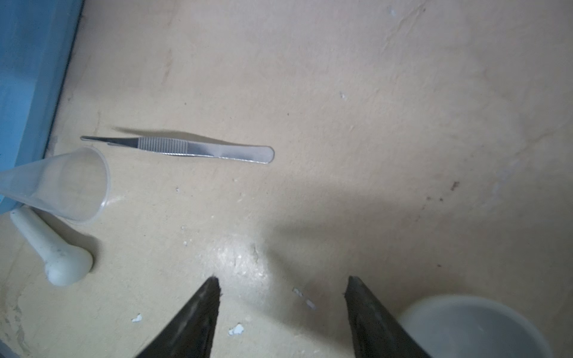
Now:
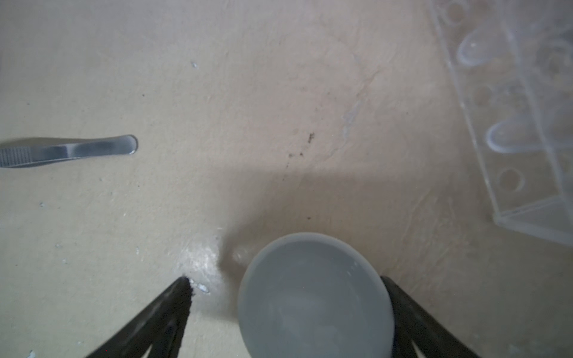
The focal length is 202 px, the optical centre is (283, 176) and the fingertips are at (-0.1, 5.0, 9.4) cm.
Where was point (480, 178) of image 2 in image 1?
out of view
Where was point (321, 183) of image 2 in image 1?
[460, 234]
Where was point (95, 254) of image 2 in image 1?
[214, 244]
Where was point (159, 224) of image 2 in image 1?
[279, 233]
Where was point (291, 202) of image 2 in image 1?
[421, 244]
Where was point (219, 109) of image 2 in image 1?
[360, 140]
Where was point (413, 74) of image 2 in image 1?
out of view
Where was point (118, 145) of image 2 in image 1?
[257, 154]
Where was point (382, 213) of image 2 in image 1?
[530, 282]
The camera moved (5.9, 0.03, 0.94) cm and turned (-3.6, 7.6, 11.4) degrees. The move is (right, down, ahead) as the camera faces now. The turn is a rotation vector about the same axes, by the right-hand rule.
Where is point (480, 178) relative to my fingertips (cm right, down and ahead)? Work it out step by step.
Same point in image 1: out of view, so can't triangulate
Estimated depth: about 9.8 cm
Right of the camera = (x - centre x) * depth / focal length = (480 - 283) * 9.8 / 202 = 9.6 cm
Down from the camera = (y - centre y) * depth / focal length = (178 - 176) * 9.8 / 202 = 0.1 cm
Offset = (right, down, depth) - fingertips = (9.6, 0.1, 9.8) - (-0.1, 5.0, 9.4) = (9.7, -4.9, 0.4) cm
Would closing now pinch that exact spot? no
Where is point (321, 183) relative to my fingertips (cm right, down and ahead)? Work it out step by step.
Same point in image 1: (460, 234)
Lens distortion: small
With the camera's turn undone = (460, 234) rotated by (3.6, -7.6, -11.4) degrees = (422, 186)
Parallax in x = 422 - 321 = 101 px
Pixels from centre = 422 - 283 = 139 px
Depth = (focal length * move right - pixels from centre * move ahead) / parallax = (202 * 5.9 - 139 * 0.94) / 101 = (1191.8 - 130.66) / 101 = 1061.14 / 101 = 10.5 cm
Right of the camera = (x - centre x) * depth / focal length = (321 - 283) * 10.5 / 202 = 2.0 cm
Down from the camera = (y - centre y) * depth / focal length = (183 - 176) * 10.5 / 202 = 0.4 cm
Offset = (right, down, depth) - fingertips = (2.0, 0.4, 10.5) - (-0.1, 5.0, 9.4) = (2.1, -4.6, 1.1) cm
Would closing now pinch that exact spot? no
